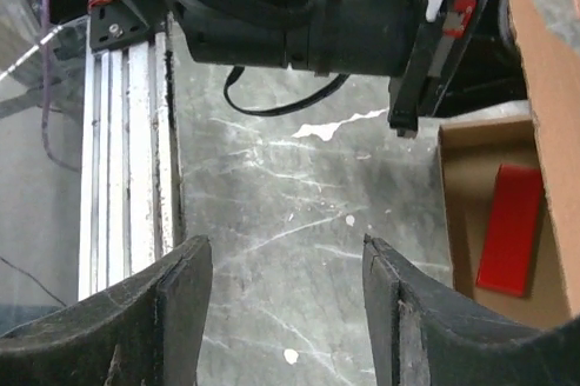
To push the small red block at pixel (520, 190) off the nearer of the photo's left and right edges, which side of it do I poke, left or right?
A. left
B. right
A. left
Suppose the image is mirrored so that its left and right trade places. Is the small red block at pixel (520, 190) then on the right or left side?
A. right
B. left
B. left
